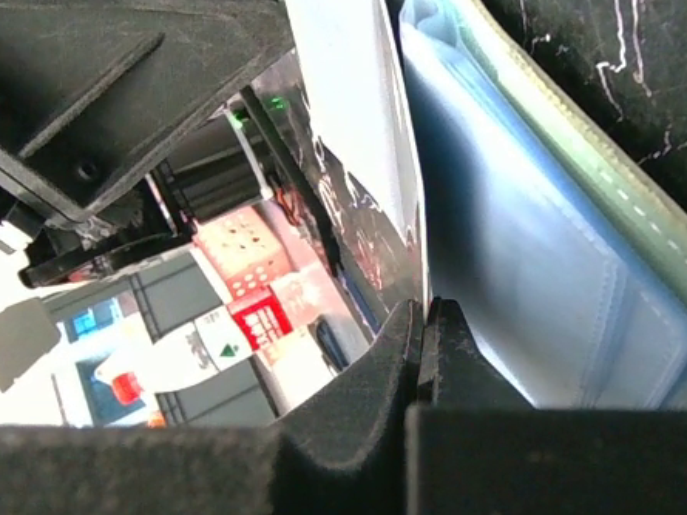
Taking depth into account, the spot at pixel (667, 82) and the spot at pixel (135, 23) are 15.1 cm apart.
In this image, the depth of the spot at pixel (369, 90) is roughly 15.2 cm.
In camera coordinates, the spot at pixel (23, 265) has a depth of 41.6 cm.
From the lens, the spot at pixel (375, 376) is about 9.6 cm away.
Measured from the camera, the spot at pixel (667, 82) is 7.0 cm away.
